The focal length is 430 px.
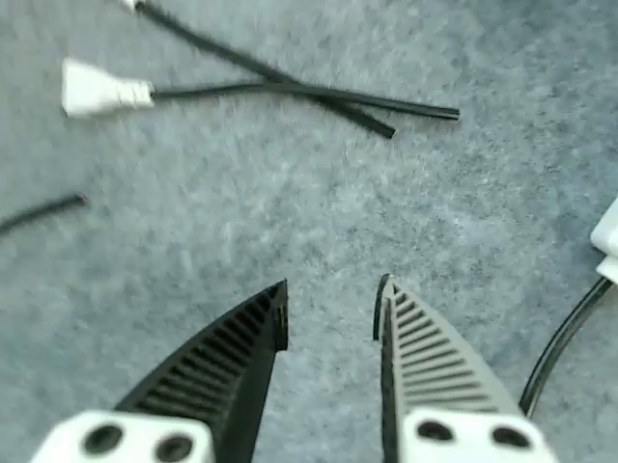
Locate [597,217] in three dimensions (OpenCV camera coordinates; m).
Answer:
(0.107, -0.005, 0.163)

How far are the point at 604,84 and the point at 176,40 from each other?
17.3 centimetres

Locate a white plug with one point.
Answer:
[101, 89]

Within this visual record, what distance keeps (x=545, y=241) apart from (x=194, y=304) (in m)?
0.149

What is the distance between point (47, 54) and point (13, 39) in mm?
23

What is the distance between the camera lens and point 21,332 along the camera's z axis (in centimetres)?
22.2

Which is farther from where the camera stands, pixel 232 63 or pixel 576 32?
pixel 232 63

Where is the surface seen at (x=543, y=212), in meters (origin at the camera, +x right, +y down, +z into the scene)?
(0.089, -0.007, 0.166)

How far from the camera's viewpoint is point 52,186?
21.3 centimetres

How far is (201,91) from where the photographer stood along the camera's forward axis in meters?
0.192

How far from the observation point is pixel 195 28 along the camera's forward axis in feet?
0.628

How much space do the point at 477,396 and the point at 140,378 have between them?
0.173 m

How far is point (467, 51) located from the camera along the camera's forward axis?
6.61 inches

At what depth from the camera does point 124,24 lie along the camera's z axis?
0.199m

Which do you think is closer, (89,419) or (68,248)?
(89,419)

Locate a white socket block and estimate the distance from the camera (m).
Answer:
(608, 236), 0.150 m

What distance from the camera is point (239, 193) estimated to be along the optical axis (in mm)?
191

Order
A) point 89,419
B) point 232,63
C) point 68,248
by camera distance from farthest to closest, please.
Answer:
point 68,248
point 232,63
point 89,419

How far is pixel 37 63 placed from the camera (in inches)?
8.30
